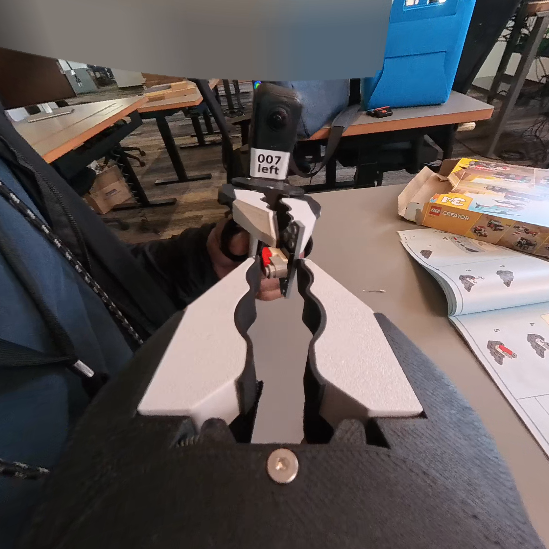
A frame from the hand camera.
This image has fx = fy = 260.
Is the distance from the camera to the dark plate at (290, 238) greater than the distance to the open instruction booklet at (514, 313)? Reply YES or NO.
NO

What's the length of the vector from the spot at pixel (50, 116) to the open instruction booklet at (514, 313)?
2413 mm

Please tell me the depth of the lego box at (514, 214) as seen from the camera.
366 mm

Find the distance between the spot at pixel (523, 347) and the camera.
270 mm

the table at (360, 241) vs the spot at pixel (515, 63), which is further away
The spot at pixel (515, 63)

What's the as-the-crow-flies distance from the dark plate at (290, 238) to the table at (360, 241)?
313 mm

Compared with the spot at pixel (229, 322), is the spot at pixel (50, 116) closer to the camera? Reply YES or NO.
NO

how far between the spot at pixel (421, 68) and the spot at pixel (103, 406)
1224 mm

